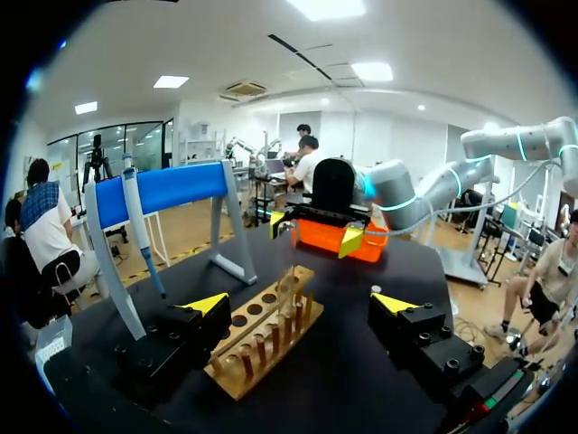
### I need the actual distance from point <433, 160> to point <172, 259>, not the on-screen one.
The distance from point <433, 160> to point <172, 259> is 5.63 m.

### the depth at point <254, 381>?
The estimated depth of point <254, 381> from the camera is 0.20 m.

### how far away is point <433, 160> from the camera in this shot
The estimated depth of point <433, 160> from the camera is 3.83 m.

### Range to point <193, 115>?
Point <193, 115> appears at a camera distance of 3.68 m.

### which is deeper point <229, 210> or point <324, 82>
Ranking point <229, 210> and point <324, 82> by depth, the farther comes out as point <324, 82>.

### need distance point <229, 210> to point <327, 62>
A string stretched from point <229, 210> to point <327, 62> would measure 3.11 m.

### dist point <324, 82> to point <193, 115>?
The distance separating point <324, 82> and point <193, 115> is roughly 3.21 m.

### Compute the depth of point <327, 62> in camera coordinates.
In camera coordinates, point <327, 62> has a depth of 2.14 m.

